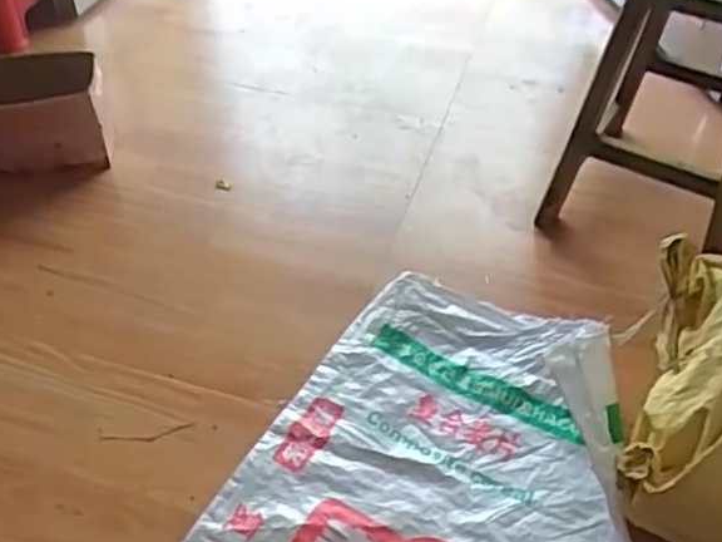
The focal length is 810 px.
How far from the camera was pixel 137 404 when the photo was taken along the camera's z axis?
1285 mm

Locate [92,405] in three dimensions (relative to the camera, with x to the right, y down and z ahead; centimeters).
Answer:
(-43.4, 21.8, 128.4)

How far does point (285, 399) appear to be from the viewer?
129.4 centimetres

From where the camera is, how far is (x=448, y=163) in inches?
69.00

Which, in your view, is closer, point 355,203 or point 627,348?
point 627,348

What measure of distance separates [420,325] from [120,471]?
1.782ft

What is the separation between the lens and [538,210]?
1.60 m

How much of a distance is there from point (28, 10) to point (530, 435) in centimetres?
172.2

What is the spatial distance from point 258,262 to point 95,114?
19.13 inches

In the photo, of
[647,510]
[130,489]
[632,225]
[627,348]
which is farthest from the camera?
[632,225]

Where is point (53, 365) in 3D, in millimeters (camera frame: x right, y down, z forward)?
(-521, 160, 1342)

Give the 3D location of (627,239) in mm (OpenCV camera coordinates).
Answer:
(506, -60, 1578)

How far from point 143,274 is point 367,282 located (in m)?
0.41

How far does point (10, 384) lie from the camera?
1.32m

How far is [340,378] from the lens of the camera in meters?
1.32

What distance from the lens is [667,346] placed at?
46.91 inches

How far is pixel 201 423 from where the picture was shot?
4.143 ft

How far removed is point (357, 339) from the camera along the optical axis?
4.508ft

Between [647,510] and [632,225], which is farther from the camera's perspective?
[632,225]

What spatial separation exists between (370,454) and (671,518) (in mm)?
419

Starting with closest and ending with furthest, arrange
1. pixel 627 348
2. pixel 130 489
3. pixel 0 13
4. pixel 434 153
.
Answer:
pixel 130 489 < pixel 627 348 < pixel 434 153 < pixel 0 13

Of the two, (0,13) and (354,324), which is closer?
(354,324)

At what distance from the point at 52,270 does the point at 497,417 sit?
2.812 feet
